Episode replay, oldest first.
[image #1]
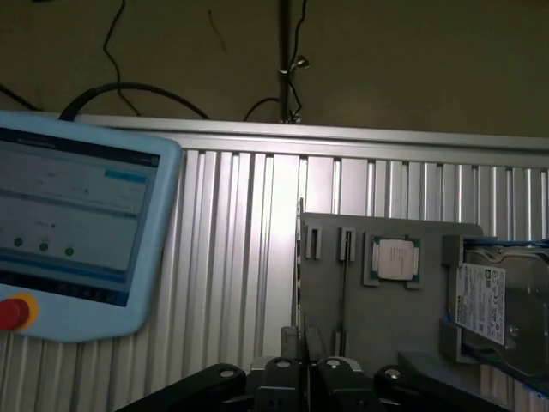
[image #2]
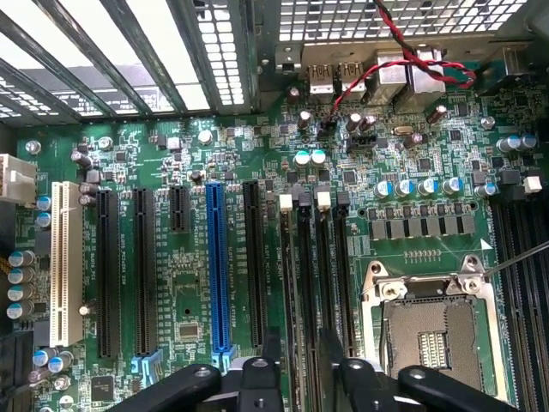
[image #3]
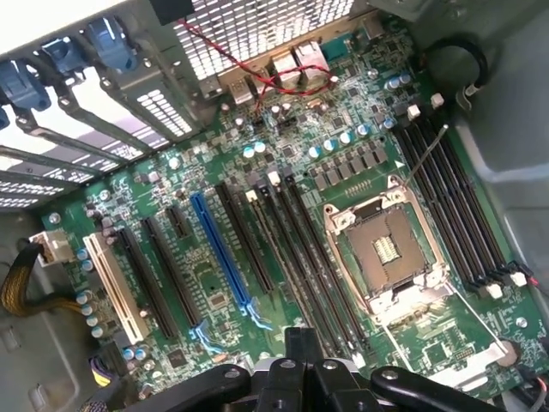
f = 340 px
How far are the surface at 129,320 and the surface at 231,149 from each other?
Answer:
It's about 5.8 inches.
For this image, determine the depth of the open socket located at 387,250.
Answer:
Around 10.4 inches.
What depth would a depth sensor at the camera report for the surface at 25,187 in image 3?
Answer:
It's about 8.3 inches away.
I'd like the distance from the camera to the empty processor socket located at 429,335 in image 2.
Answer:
Approximately 7.4 inches.
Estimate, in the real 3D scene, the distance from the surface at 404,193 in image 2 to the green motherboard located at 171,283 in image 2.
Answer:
approx 5.6 inches
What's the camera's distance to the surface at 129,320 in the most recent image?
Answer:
I'd estimate 9.6 inches.
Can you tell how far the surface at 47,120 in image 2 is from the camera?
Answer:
That's 7.6 inches.
